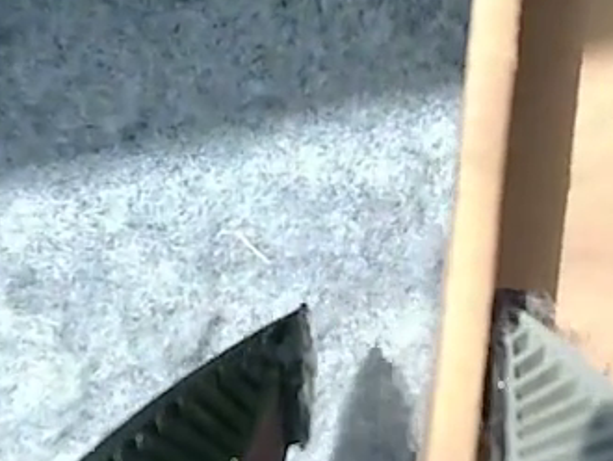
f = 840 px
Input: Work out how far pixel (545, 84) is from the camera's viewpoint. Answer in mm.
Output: Approximately 138 millimetres.
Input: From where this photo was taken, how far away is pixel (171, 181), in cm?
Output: Estimated at 14.7 centimetres.
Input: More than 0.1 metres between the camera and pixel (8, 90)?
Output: yes
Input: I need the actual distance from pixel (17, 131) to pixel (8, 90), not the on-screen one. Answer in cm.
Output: About 0.7 centimetres.
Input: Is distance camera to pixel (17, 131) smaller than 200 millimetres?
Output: yes
